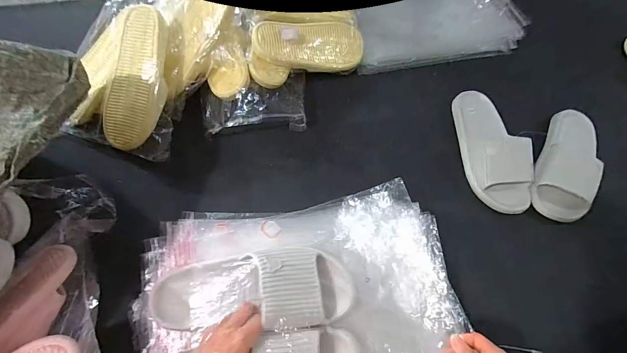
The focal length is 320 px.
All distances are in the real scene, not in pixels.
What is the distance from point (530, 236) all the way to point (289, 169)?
46.5cm

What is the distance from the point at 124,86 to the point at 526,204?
0.767 meters

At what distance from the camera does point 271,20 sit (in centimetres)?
61.2

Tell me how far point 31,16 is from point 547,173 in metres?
1.261

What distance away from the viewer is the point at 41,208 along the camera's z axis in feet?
1.451

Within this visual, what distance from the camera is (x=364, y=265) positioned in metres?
0.489

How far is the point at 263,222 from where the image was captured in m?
0.496

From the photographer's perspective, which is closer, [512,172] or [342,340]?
[342,340]

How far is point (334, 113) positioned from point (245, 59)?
20.8 centimetres

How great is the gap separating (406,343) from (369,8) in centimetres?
77.3

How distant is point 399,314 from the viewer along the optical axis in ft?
1.517

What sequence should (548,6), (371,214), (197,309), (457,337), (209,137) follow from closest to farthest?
(197,309), (457,337), (371,214), (209,137), (548,6)

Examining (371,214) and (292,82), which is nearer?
(371,214)

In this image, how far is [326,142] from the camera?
63.1 cm

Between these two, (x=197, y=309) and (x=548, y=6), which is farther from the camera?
(x=548, y=6)

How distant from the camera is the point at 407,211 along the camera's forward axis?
503 millimetres

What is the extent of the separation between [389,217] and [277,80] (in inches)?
13.52

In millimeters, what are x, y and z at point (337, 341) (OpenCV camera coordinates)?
(33, 228, 437)

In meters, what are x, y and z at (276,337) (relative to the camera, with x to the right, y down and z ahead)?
(-0.046, 0.199, 0.389)

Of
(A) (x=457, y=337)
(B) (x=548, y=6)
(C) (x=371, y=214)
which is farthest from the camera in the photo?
(B) (x=548, y=6)

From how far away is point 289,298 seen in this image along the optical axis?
16.59 inches

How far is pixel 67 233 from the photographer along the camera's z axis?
16.95 inches

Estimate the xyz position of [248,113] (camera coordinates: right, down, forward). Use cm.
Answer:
(-12.1, -11.7, 58.4)
